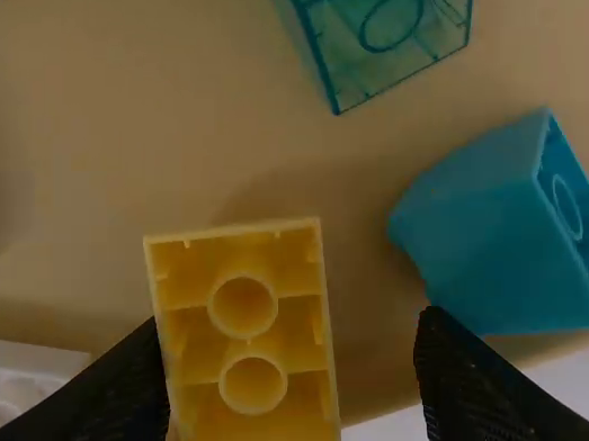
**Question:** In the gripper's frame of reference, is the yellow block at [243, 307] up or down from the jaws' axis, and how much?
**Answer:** up by 1.5 cm

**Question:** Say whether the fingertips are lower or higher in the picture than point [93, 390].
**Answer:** higher

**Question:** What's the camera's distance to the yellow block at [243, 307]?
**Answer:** 8.2 cm

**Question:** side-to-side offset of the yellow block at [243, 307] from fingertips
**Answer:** left by 1.0 cm

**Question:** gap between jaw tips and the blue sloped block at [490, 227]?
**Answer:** 4.5 cm

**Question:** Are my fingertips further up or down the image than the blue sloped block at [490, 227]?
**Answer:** down

